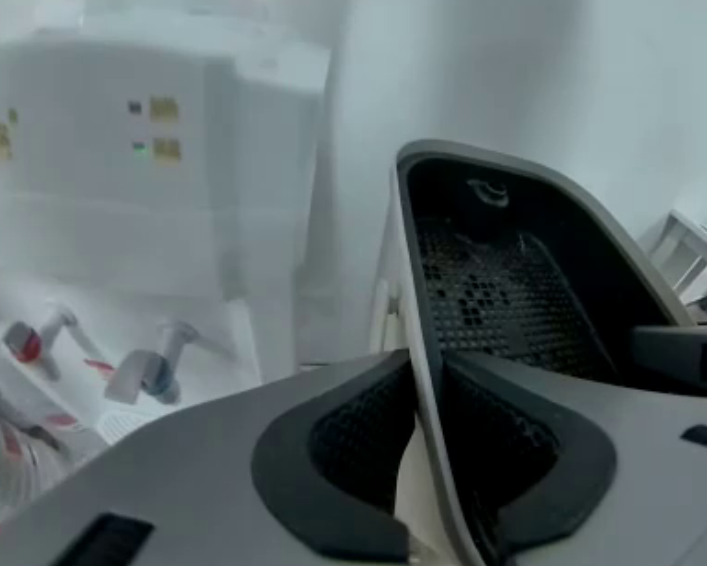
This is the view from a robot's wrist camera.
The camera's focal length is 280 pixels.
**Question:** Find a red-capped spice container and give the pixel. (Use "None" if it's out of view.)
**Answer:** None

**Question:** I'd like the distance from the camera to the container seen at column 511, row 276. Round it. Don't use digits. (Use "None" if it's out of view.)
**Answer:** nineteen centimetres

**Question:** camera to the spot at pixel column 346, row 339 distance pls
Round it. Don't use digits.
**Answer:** seventy-three centimetres

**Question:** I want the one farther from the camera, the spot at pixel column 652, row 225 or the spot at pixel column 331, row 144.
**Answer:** the spot at pixel column 652, row 225

